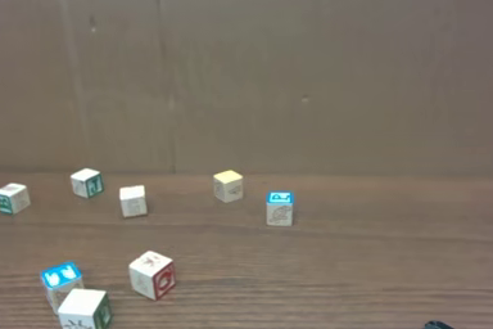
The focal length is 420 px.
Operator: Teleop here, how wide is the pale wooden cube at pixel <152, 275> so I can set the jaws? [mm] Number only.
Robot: 46
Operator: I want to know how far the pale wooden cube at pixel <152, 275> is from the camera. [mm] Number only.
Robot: 375
